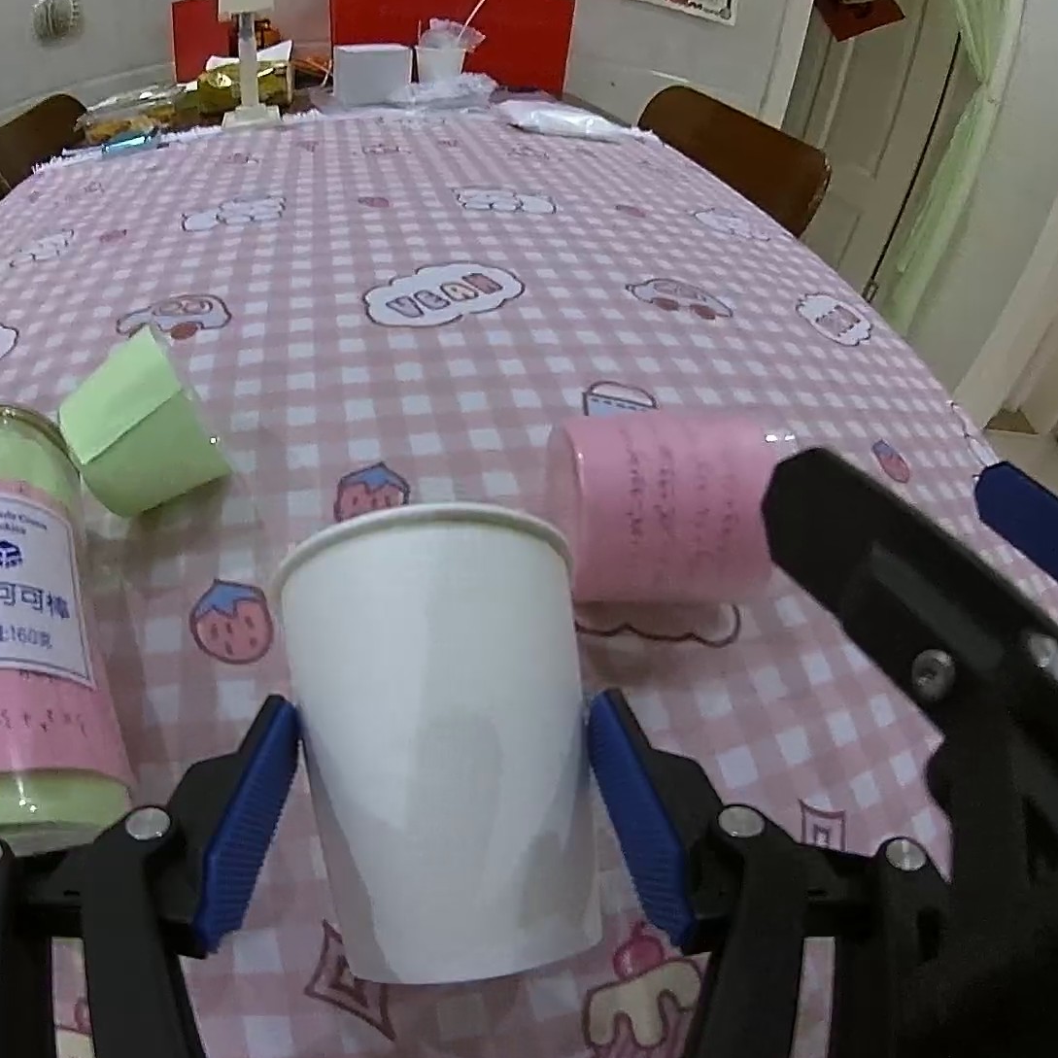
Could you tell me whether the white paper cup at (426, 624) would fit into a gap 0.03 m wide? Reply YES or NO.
NO
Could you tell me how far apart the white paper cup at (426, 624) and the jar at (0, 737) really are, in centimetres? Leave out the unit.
8.8
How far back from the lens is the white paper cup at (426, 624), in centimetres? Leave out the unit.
10.4
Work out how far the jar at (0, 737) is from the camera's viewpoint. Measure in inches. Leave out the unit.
3.5
